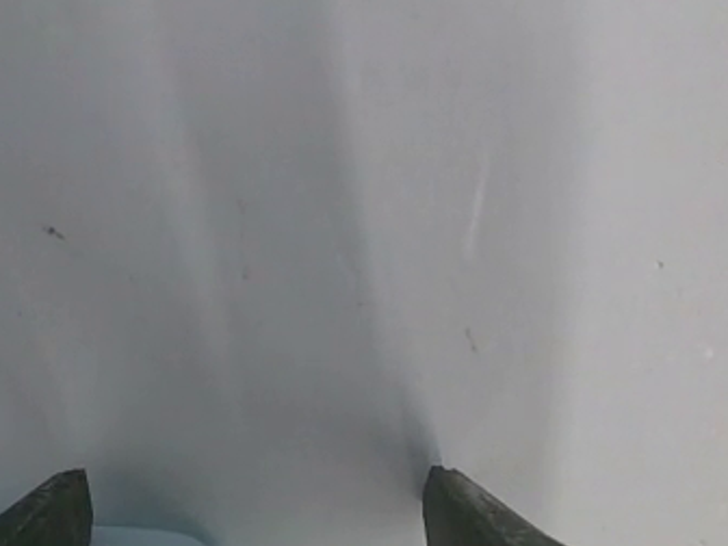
Work out how far the point at (690,412) is from the point at (562,3). Measure in mm. Leave out the unit.
Answer: 70
Using depth, how far is the point at (200,302) from the point at (501,445) (mm)? Leave out the unit.
Answer: 58
Depth estimate for the point at (291,180), please. Measure in mm. Leave out the unit.
Answer: 139
The point at (501,445) is how far from the camera (mm)? Leave out the unit.
Answer: 149
